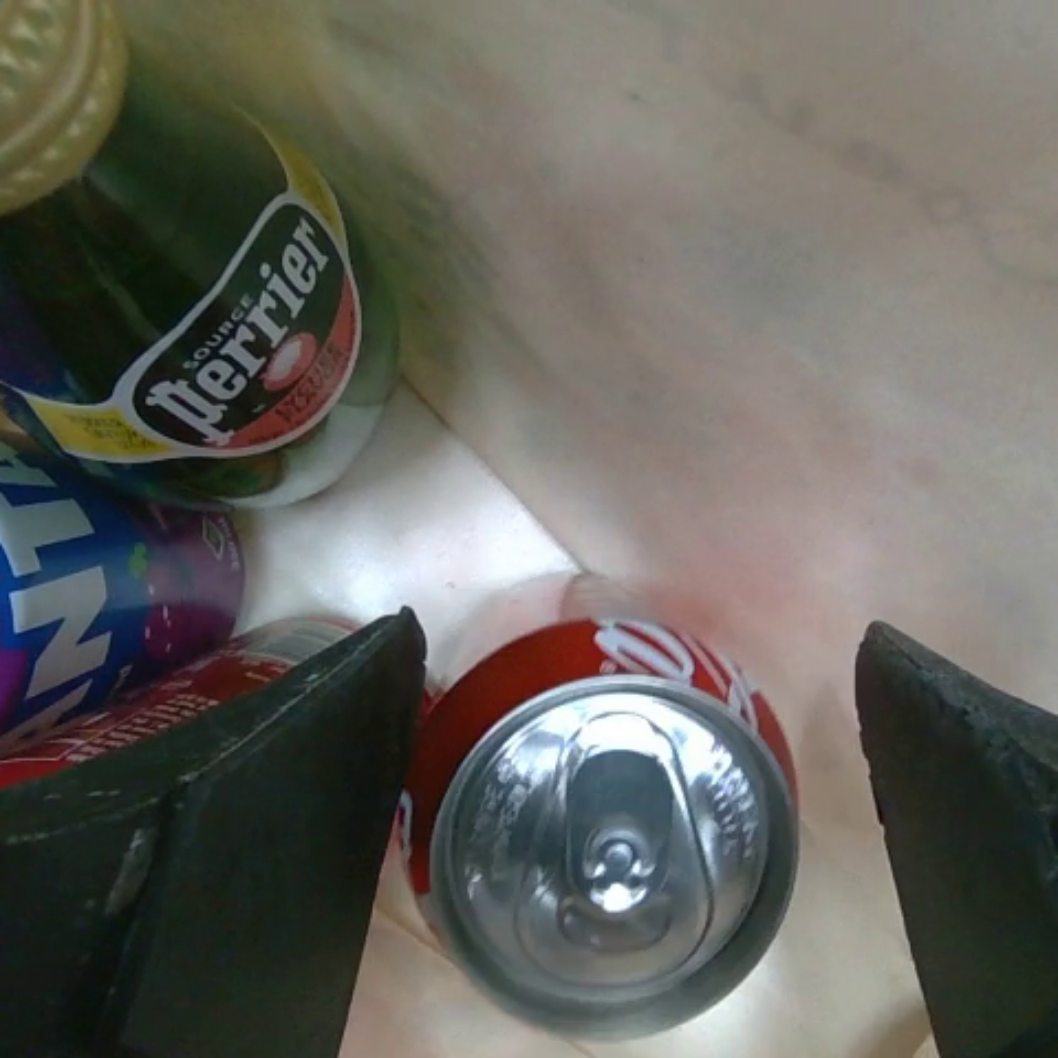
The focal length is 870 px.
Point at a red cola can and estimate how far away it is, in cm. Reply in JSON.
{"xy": [600, 810], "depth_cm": 12.1}
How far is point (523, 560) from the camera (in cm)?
23.2
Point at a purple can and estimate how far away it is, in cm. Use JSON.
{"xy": [91, 589], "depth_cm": 14.6}
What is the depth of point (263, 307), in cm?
10.9
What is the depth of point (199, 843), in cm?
7.7
